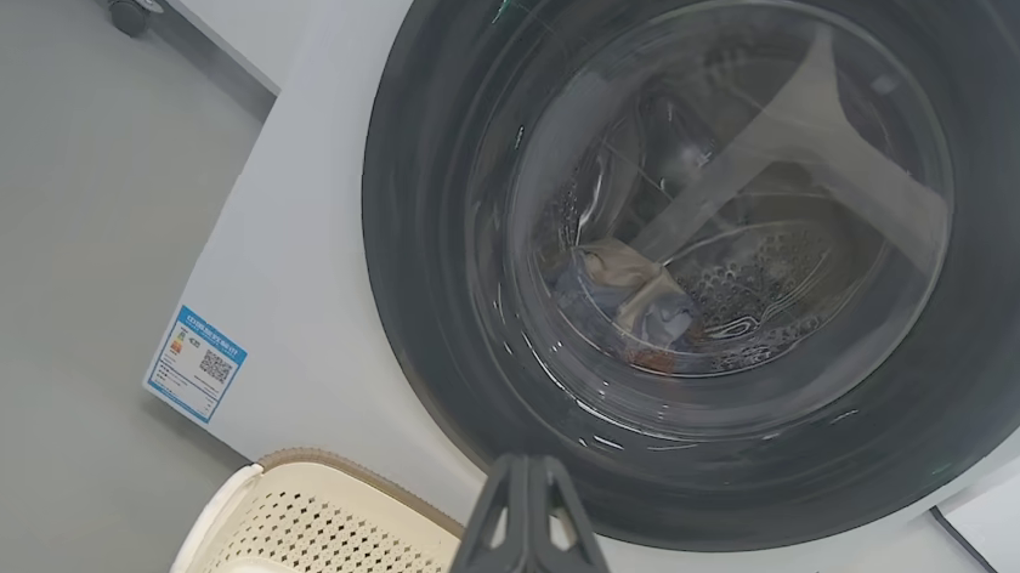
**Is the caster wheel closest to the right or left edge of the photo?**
Left.

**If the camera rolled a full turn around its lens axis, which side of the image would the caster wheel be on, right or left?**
Left.

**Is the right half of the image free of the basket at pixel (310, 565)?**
Yes.

